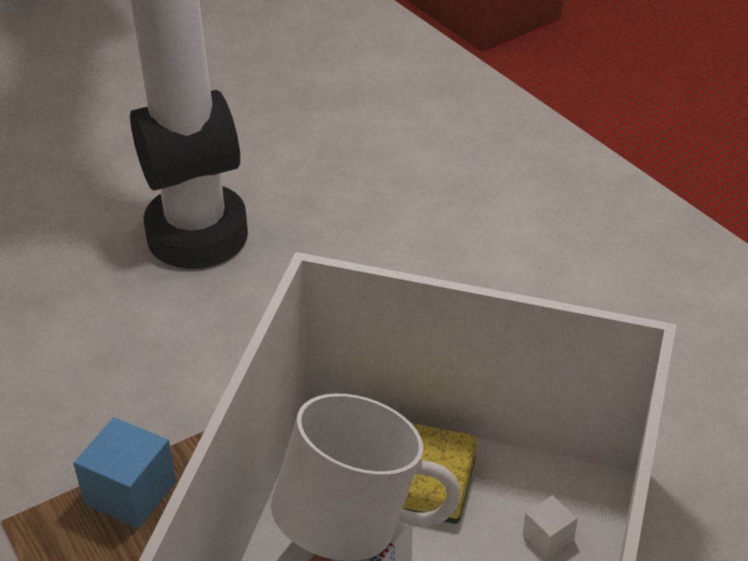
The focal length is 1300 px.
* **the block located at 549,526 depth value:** 100.1 centimetres
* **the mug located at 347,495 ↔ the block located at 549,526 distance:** 20.8 centimetres
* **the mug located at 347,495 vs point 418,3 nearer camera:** The mug located at 347,495
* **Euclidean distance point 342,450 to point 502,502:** 16.9 centimetres
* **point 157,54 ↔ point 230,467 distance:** 39.4 centimetres
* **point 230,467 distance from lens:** 94.1 centimetres
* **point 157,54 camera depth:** 113.2 centimetres
